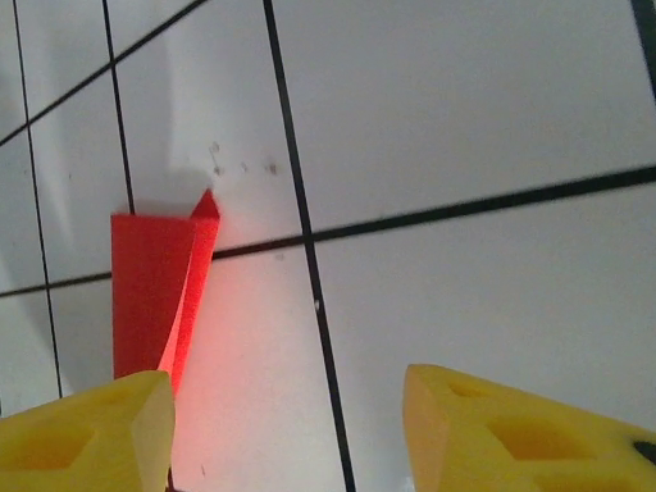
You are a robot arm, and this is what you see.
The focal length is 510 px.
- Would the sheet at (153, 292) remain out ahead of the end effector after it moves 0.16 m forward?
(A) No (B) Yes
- (A) No
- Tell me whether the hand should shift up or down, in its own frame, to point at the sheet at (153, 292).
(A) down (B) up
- (A) down
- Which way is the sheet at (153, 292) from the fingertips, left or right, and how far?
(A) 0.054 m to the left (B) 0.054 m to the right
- (A) 0.054 m to the left
